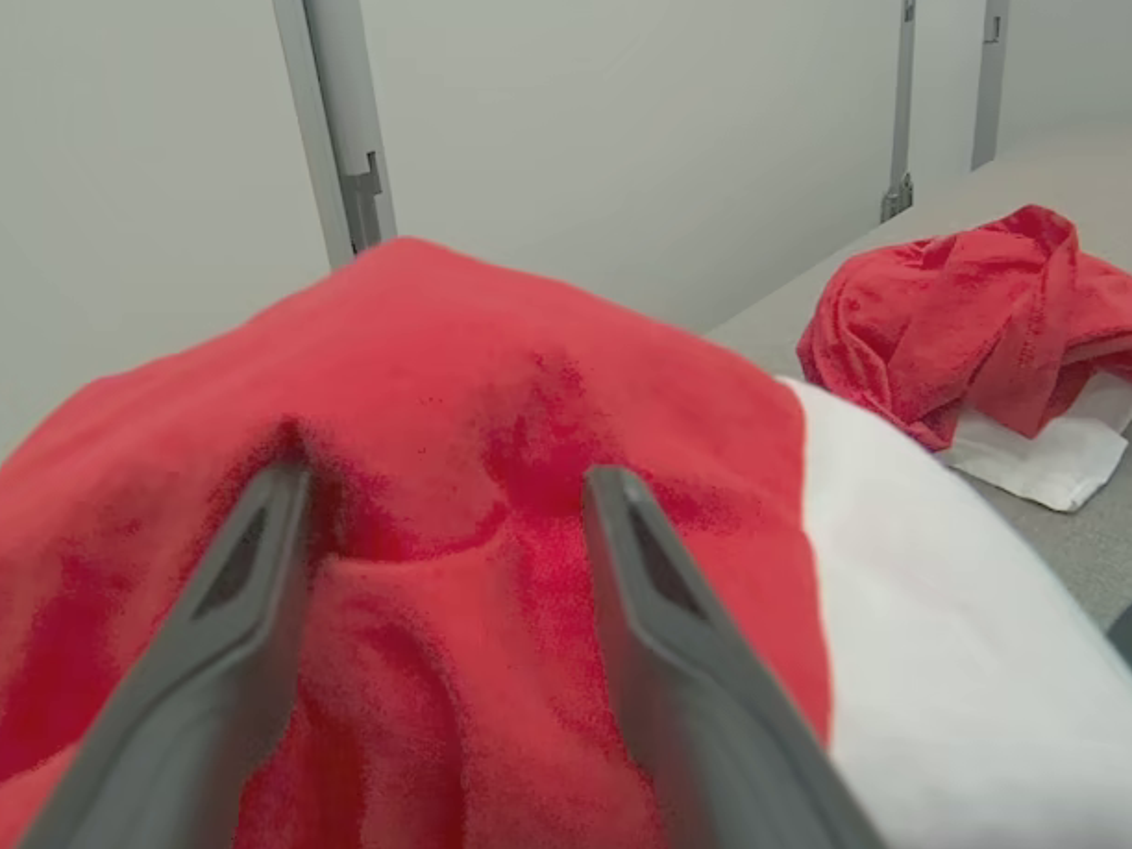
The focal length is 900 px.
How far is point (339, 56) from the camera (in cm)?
69.0
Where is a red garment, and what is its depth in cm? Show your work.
Location: (981, 315)
Opposite edges: (967, 232), (1024, 435)
Size in pixels = √((1024 - 967)² + (435 - 232)²) = 211 px
True size ≈ 10.4 cm
Distance from the camera = focal length · true size / size in pixels = 900 · 10.4 / 211 = 44.4 cm
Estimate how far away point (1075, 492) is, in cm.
40.9
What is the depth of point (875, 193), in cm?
145.2
